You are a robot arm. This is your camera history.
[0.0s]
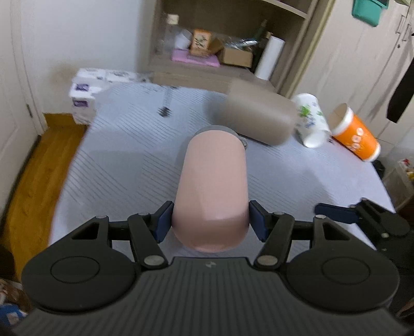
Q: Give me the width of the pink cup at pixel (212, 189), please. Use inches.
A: 2.1 inches
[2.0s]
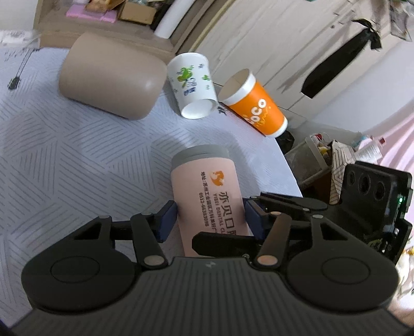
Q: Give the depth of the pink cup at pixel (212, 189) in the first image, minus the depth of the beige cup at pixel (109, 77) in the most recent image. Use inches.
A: -0.8 inches
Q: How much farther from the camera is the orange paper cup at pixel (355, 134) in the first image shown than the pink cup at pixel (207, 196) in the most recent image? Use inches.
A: 7.0 inches
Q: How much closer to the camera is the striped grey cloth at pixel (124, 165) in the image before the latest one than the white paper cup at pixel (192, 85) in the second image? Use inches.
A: 1.3 inches
